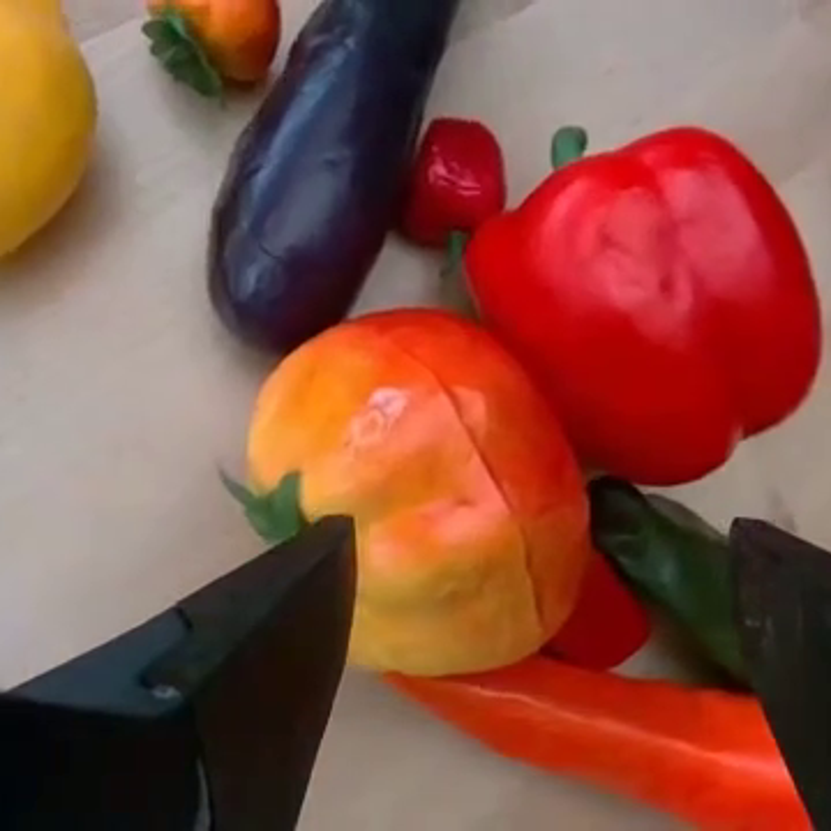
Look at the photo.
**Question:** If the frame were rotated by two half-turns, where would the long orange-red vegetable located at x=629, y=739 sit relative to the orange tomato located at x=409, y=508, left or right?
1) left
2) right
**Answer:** 2

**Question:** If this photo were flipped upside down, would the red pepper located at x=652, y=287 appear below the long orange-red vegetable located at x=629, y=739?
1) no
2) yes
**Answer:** 2

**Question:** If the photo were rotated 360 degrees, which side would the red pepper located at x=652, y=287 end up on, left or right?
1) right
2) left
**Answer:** 1

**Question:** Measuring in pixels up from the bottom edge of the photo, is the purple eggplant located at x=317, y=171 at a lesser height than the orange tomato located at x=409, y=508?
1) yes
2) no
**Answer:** 2

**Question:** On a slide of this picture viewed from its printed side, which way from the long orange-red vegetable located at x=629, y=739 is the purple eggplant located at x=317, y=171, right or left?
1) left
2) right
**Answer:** 1

